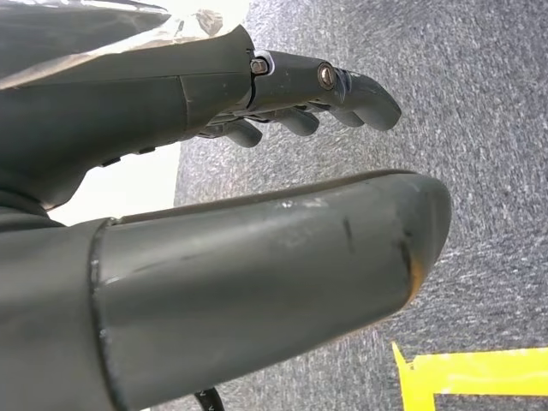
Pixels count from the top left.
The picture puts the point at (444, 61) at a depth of 27.3 inches.
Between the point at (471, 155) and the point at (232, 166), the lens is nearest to the point at (471, 155).
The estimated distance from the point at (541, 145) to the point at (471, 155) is 4.1 inches.
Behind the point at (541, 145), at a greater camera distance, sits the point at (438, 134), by 5.5 inches.
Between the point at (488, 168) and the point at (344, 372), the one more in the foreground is the point at (488, 168).
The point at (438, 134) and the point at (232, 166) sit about 28.2 inches from each other.
